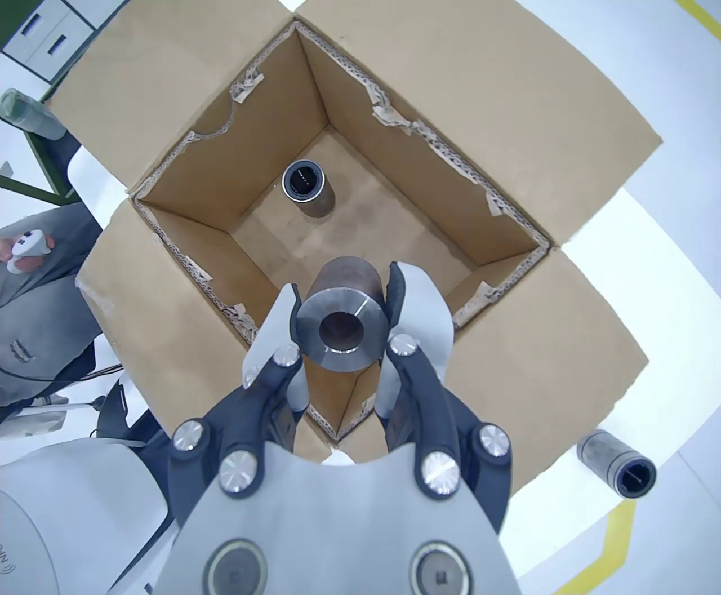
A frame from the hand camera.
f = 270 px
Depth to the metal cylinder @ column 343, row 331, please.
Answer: 0.104 m
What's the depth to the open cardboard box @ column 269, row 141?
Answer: 0.321 m
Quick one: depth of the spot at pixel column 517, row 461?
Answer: 0.195 m
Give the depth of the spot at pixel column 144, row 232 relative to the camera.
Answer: 0.243 m
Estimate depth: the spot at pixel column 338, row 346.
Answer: 0.103 m
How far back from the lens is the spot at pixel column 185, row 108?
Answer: 0.237 m
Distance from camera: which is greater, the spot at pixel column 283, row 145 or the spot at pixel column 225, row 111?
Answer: The spot at pixel column 283, row 145
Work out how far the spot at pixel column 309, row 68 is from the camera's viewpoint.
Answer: 0.280 m
